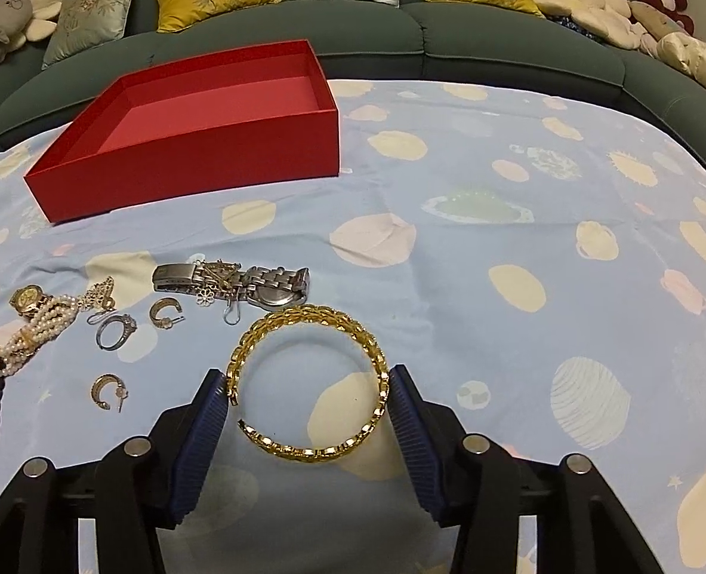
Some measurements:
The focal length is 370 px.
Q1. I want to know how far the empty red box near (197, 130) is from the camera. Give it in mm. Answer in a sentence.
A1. The camera is separated from the empty red box near (197, 130) by 193 mm.

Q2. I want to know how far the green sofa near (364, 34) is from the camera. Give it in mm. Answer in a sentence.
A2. The camera is separated from the green sofa near (364, 34) by 737 mm.

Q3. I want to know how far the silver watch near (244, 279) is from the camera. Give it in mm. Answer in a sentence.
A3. The camera is separated from the silver watch near (244, 279) by 182 mm.

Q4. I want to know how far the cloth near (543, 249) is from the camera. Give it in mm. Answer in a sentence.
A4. The camera is separated from the cloth near (543, 249) by 198 mm.

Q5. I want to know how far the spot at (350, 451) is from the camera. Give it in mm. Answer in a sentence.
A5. The camera is separated from the spot at (350, 451) by 123 mm.

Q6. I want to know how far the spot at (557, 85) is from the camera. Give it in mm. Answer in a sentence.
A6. The camera is separated from the spot at (557, 85) by 792 mm.

